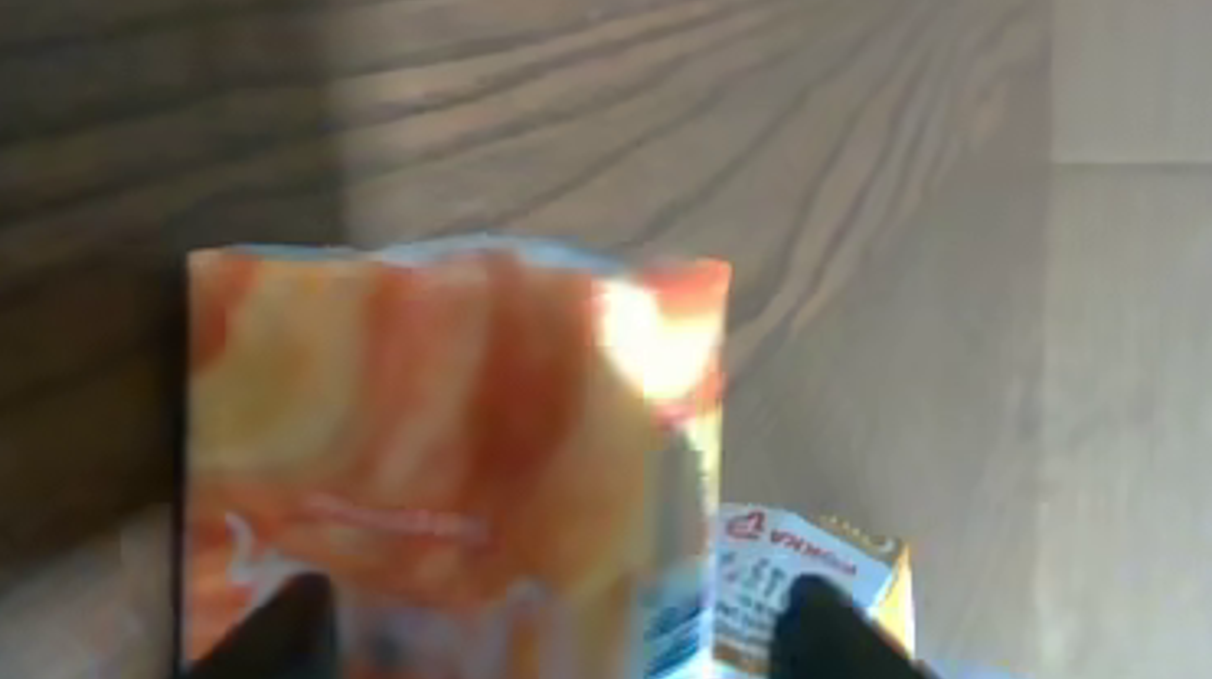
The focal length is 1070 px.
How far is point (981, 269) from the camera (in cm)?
49.6
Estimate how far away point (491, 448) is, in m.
0.087
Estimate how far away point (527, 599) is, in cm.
8.7
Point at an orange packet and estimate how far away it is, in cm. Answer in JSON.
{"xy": [455, 406], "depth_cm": 8.8}
